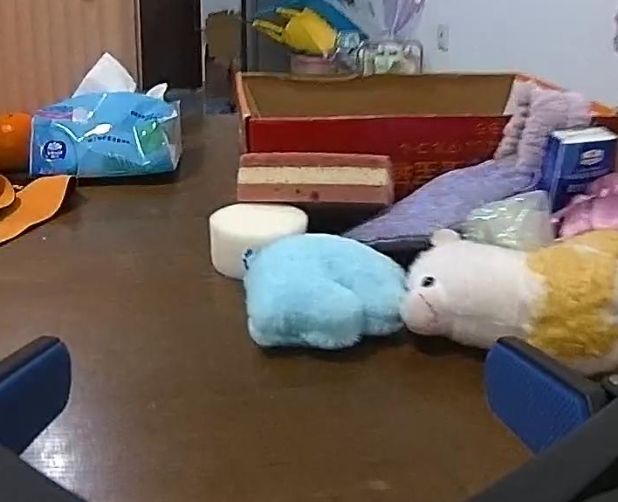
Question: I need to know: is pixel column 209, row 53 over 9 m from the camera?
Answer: No

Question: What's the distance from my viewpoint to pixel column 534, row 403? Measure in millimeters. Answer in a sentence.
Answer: From the viewpoint of this photo, pixel column 534, row 403 is 125 mm away.

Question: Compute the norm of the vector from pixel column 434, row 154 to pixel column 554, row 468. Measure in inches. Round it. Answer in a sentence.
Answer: As the crow flies, pixel column 434, row 154 to pixel column 554, row 468 is 18 in.

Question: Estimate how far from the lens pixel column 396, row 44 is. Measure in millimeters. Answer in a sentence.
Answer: Pixel column 396, row 44 appears at a camera distance of 2287 mm.

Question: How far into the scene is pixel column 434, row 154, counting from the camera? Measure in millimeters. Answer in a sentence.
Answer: The range from the camera to pixel column 434, row 154 is 508 mm.

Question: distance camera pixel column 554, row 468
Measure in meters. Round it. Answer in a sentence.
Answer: Looking through the camera, pixel column 554, row 468 is about 0.08 m away.

